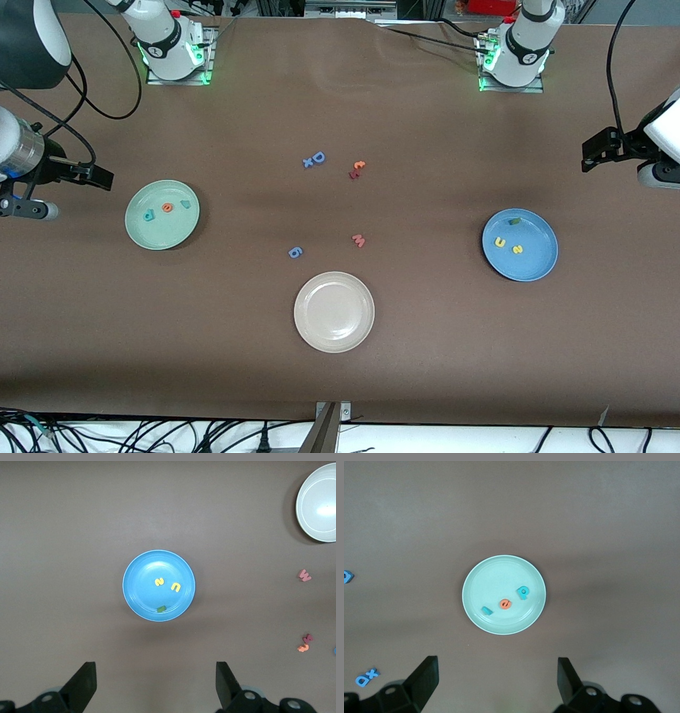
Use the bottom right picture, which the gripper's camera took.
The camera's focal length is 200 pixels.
Input: What's the depth to the green plate @ (496, 578)?
Output: ~19.3 inches
Input: What's the distance from my viewpoint to the surface at (460, 606)?
Output: ~19.9 inches
Input: Distance of the surface at (579, 476) from camera < 10 inches? (yes/no)
Output: no
